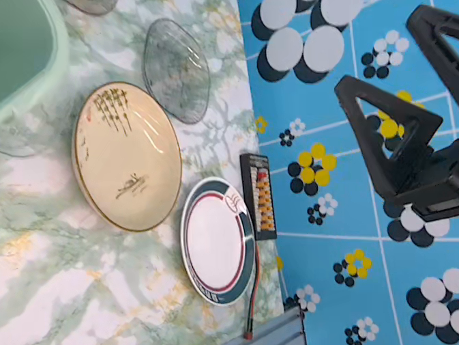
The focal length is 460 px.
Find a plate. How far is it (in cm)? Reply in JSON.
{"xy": [124, 138], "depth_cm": 61.3}
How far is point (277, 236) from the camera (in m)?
0.898
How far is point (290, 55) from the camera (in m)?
0.887
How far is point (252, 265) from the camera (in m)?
0.783
